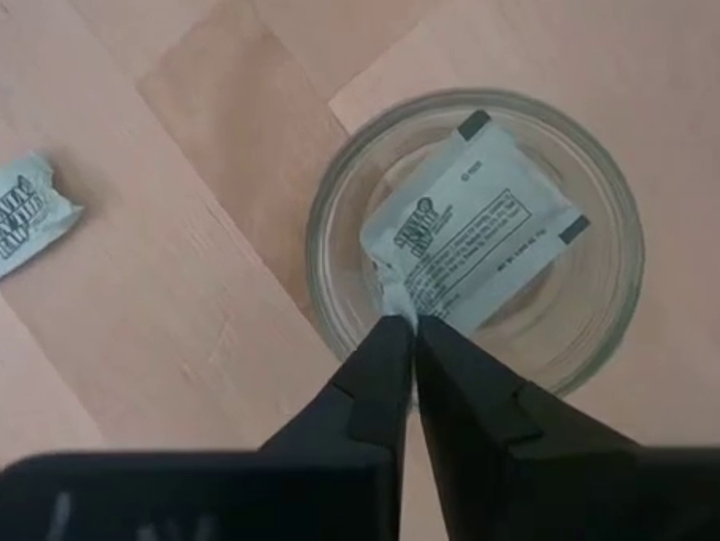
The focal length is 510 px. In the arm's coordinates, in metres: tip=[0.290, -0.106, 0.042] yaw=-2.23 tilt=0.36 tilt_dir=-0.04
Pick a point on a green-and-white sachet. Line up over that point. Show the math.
Green-and-white sachet: at (476, 240)
Where the gripper would land: (425, 303)
Gap right in the picture ≈ 0.015 m
Gap up in the picture ≈ 0.022 m
Picture right, in the arm's axes = (cos(yaw), sin(yaw)) = (cos(-2.23), sin(-2.23)) = (-0.612, -0.790)
Picture up, in the arm's axes = (-sin(yaw), cos(yaw)) = (0.790, -0.612)
Move = gap right · picture right + gap up · picture up = 0.015 · (-0.612, -0.790) + 0.022 · (0.790, -0.612) = (0.008, -0.025) m
Target = tip + move = (0.290, -0.106) + (0.008, -0.025) = (0.298, -0.131) m
Length of the move = √(0.008² + (-0.025)²) = 0.026 m
Lined up before the move (within 0.02 m)? 0.026 ≥ 0.02, so no
